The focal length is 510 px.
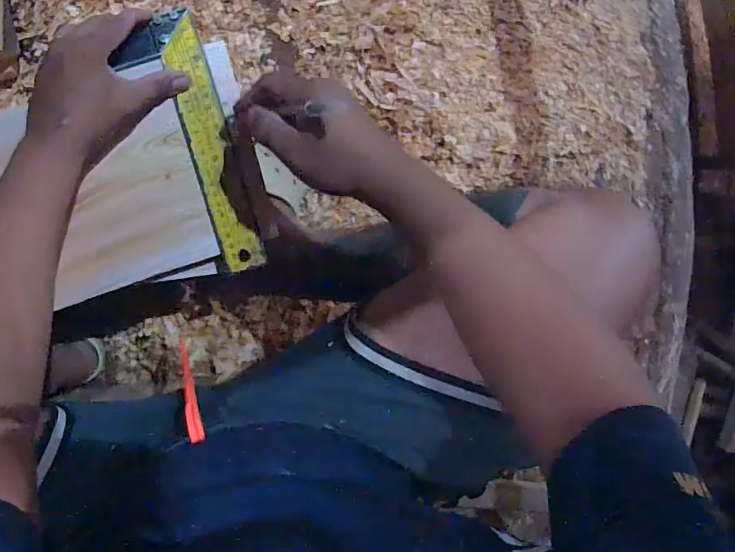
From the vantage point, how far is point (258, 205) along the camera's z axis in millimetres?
457

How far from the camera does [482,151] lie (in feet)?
2.471

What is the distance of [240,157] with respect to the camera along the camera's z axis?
1.448 ft

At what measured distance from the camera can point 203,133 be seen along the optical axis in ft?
1.394

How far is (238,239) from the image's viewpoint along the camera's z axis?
45.1 centimetres

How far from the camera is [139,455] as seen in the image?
0.315 m

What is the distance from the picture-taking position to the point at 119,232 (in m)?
0.410

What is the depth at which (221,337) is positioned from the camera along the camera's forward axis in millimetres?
618

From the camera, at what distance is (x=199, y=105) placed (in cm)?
41.9
